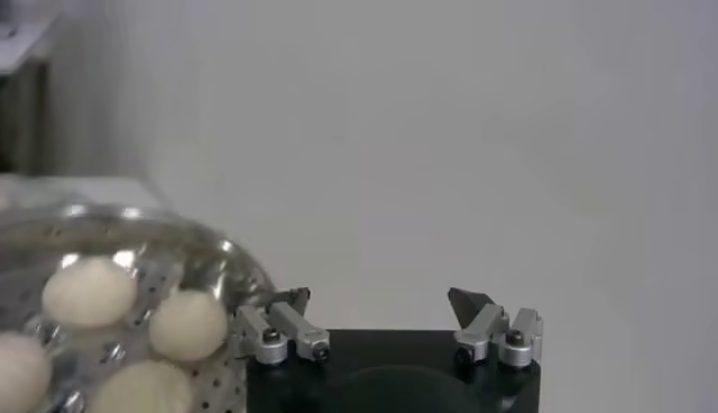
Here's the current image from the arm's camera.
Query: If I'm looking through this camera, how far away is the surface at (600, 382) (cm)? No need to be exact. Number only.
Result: 35
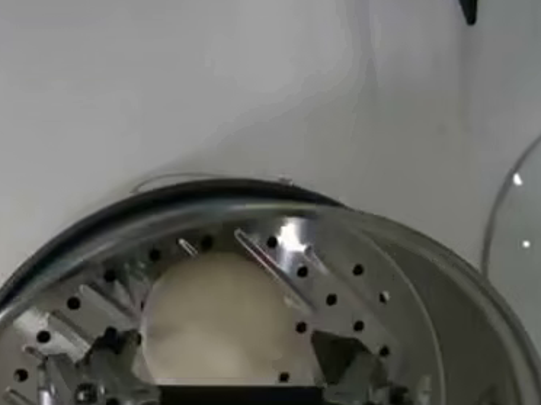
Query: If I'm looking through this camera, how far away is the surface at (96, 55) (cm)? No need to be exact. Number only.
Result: 36
